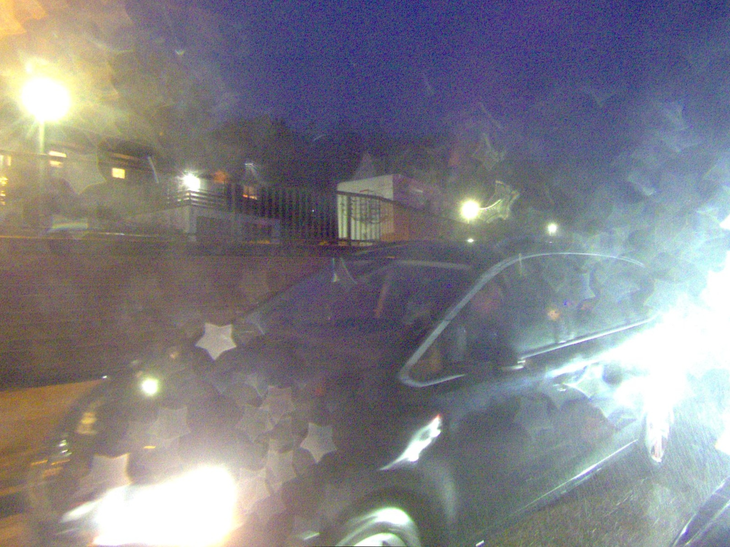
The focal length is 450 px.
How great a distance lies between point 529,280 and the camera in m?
2.91

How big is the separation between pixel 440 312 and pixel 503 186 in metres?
67.3

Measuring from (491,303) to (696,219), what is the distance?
2804cm

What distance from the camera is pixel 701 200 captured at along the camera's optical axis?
24.7m

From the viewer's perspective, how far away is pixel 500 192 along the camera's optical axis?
222 ft

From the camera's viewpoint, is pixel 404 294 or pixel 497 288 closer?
pixel 497 288

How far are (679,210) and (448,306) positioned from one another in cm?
2805

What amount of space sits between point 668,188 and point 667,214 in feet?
15.4

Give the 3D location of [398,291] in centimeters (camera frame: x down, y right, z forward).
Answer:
(14, 29, 388)

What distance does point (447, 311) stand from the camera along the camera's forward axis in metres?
3.45

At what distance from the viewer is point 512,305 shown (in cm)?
303

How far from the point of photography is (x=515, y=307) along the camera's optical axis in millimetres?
3021

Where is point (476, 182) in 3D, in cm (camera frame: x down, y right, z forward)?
(-1314, 1664, 6791)

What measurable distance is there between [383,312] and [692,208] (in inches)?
1094

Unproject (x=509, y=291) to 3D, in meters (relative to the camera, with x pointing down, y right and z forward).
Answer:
(0.11, 0.93, 2.91)

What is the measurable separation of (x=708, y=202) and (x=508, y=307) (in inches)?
1102

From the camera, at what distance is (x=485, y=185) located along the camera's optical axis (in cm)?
6574

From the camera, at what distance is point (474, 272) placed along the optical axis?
228cm

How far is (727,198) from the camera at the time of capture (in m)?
24.0
